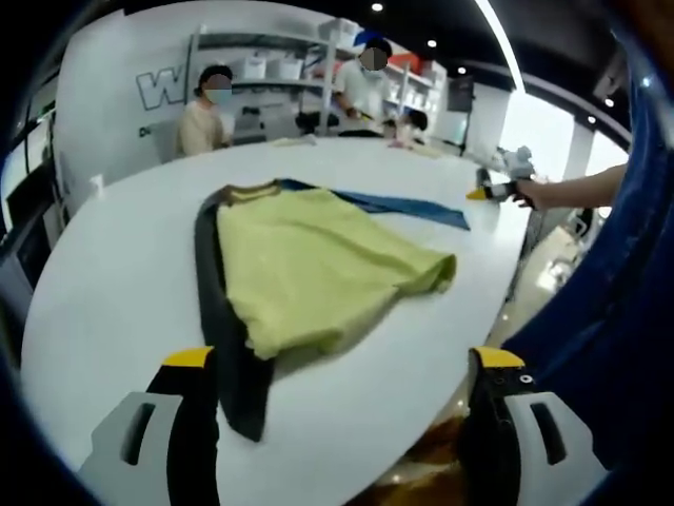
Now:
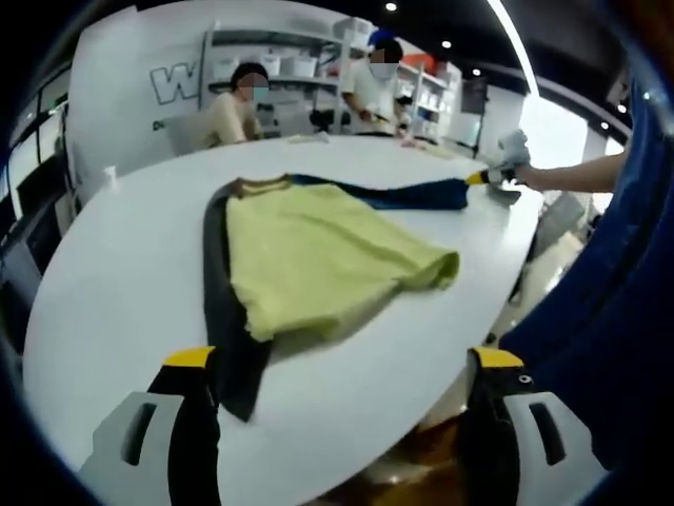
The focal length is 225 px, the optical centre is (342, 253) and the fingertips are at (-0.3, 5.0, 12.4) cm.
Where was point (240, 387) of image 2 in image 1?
[247, 408]
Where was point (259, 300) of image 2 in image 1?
[259, 315]
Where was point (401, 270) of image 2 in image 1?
[401, 276]
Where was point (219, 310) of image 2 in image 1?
[217, 322]
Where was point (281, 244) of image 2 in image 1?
[276, 252]
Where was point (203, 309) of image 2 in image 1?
[200, 322]
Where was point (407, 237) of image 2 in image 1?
[402, 241]
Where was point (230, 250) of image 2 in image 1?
[223, 260]
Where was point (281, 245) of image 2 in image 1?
[276, 253]
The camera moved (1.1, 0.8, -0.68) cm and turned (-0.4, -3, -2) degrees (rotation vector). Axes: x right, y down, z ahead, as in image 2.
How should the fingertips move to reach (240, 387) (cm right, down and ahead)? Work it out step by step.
In image 1: (247, 408)
Lens distortion: too large to triangulate
Depth by eye ≈ 14.5 cm
Right of the camera ≈ -8.3 cm
Down from the camera ≈ 10.9 cm
From the fingertips = (right, down, depth) − fingertips = (-8.3, 10.9, 14.5) − (-0.3, 5.0, 12.4) = (-8.0, 5.9, 2.1) cm
Would the fingertips close on that exact spot? no
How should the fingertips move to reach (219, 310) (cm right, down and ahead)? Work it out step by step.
In image 1: (217, 322)
Lens distortion: too large to triangulate
Depth by eye ≈ 19.7 cm
Right of the camera ≈ -12.3 cm
Down from the camera ≈ 5.7 cm
From the fingertips = (right, down, depth) − fingertips = (-12.3, 5.7, 19.7) − (-0.3, 5.0, 12.4) = (-12.0, 0.7, 7.3) cm
Would the fingertips close on that exact spot? no
